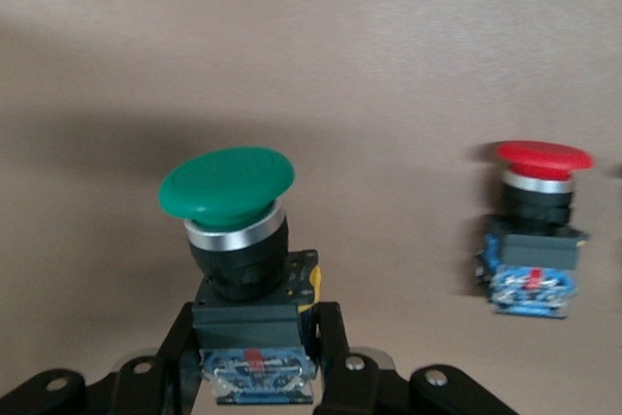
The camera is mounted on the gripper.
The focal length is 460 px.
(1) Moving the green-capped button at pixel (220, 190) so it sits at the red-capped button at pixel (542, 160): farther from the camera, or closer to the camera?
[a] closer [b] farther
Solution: b
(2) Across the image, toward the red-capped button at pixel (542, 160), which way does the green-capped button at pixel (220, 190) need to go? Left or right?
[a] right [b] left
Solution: a
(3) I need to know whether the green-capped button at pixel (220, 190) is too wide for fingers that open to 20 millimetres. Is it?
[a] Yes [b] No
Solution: a
